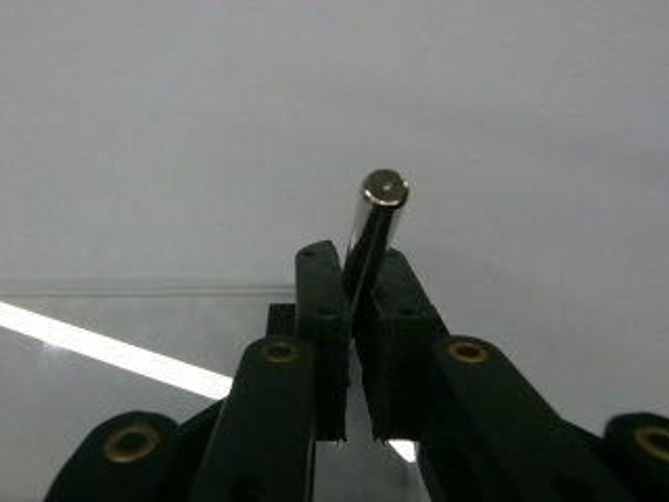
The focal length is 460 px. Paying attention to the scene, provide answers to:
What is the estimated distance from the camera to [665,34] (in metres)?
0.181

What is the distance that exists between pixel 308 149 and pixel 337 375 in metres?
0.088

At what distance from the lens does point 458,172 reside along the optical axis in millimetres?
145

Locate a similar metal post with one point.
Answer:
(381, 212)

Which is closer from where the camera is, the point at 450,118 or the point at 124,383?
the point at 124,383

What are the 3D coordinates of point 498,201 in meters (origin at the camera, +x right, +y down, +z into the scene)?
(0.049, -0.015, 0.141)

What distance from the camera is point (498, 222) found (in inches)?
5.42

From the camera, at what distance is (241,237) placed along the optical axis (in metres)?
0.130

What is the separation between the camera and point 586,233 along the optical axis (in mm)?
138

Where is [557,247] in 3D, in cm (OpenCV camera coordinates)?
(6.4, -0.1, 13.5)

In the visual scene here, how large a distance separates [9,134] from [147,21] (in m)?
0.067

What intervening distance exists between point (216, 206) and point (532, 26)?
5.55 inches

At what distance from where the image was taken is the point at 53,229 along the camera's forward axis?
4.99 inches

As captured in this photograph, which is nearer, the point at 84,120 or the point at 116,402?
the point at 116,402

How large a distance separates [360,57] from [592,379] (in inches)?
4.98

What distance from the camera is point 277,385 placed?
0.062m

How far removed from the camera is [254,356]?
69mm

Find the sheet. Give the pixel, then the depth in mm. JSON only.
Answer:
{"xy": [19, 419], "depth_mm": 103}

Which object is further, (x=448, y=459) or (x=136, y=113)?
(x=136, y=113)
